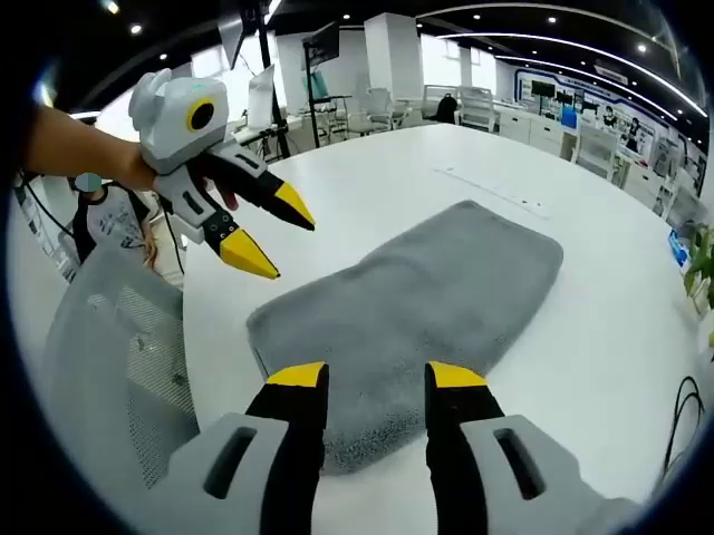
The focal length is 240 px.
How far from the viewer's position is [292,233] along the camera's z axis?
36.6cm

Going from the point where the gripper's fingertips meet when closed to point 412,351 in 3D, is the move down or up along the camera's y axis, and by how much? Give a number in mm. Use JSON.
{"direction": "down", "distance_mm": 22}

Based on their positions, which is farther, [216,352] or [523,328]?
[216,352]

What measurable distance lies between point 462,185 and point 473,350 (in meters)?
0.369

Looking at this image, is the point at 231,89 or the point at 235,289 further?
the point at 231,89

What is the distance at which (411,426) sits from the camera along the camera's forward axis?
0.142 metres

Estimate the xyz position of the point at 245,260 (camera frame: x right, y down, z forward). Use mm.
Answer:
(-88, 0, 153)

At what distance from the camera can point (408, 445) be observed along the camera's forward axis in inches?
5.45

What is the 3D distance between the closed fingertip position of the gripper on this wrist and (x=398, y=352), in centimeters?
6.7

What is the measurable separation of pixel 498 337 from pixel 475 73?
7230 mm

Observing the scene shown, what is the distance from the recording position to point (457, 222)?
31.4 centimetres

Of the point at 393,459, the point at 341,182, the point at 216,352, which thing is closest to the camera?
the point at 393,459

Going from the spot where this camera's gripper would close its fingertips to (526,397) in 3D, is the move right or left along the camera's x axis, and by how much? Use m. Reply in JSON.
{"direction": "right", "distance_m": 0.125}

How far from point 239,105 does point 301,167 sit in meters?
4.312

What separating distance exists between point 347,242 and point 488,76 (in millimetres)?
7431

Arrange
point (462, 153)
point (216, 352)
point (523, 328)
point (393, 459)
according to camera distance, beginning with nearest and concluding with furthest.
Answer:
point (393, 459), point (523, 328), point (216, 352), point (462, 153)

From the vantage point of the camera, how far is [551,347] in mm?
176

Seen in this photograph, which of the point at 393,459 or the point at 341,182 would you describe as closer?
the point at 393,459

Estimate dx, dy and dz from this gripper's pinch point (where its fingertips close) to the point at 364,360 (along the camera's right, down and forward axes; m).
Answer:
(-0.016, 0.029, 0.060)

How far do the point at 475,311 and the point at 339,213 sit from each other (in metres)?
0.275

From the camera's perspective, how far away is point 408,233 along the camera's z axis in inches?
12.16

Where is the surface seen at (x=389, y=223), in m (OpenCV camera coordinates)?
(0.031, -0.057, 0.360)

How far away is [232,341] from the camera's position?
22.0cm

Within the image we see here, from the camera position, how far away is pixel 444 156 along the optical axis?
60.2cm

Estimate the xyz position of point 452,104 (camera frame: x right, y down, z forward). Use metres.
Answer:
(0.950, -1.806, 2.175)

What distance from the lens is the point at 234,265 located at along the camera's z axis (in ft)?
0.506

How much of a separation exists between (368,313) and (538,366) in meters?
0.178
